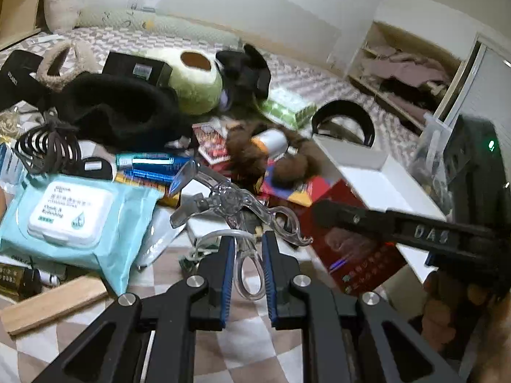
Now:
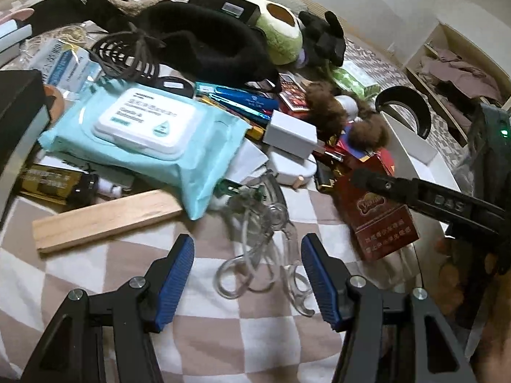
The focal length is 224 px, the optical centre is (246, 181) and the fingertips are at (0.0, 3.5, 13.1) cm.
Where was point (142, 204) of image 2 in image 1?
[75, 290]
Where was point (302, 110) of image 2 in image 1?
[222, 161]
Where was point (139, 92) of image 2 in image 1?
[58, 185]
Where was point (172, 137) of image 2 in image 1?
[87, 227]
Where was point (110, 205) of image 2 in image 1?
[52, 293]
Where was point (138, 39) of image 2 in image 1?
[51, 132]
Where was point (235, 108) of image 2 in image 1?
[150, 179]
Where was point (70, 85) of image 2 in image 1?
[9, 178]
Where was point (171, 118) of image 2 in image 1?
[86, 208]
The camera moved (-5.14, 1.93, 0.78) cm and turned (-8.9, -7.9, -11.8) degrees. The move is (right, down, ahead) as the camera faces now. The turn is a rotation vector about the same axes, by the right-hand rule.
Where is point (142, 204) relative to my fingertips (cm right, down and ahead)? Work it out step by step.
Match in image 1: (75, 290)
Lens distortion: too large to triangulate
Depth by eye ~ 12.4 cm
Right of the camera ~ -6.2 cm
Down from the camera ~ 1.4 cm
From the fingertips = (right, down, depth) - fingertips = (-6.2, 1.4, 12.4) - (0.0, 3.5, 13.1) = (-6.2, -2.1, -0.7) cm
Between the fingers? no
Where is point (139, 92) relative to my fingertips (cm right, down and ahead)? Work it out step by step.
Match in image 1: (58, 185)
Lens distortion: too large to triangulate
Depth by eye ~ 15.4 cm
Right of the camera ~ -8.6 cm
Down from the camera ~ -7.2 cm
From the fingertips = (right, down, depth) - fingertips = (-8.6, -7.2, 15.4) - (0.0, 3.5, 13.1) = (-8.6, -10.7, 2.3) cm
Between the fingers? no
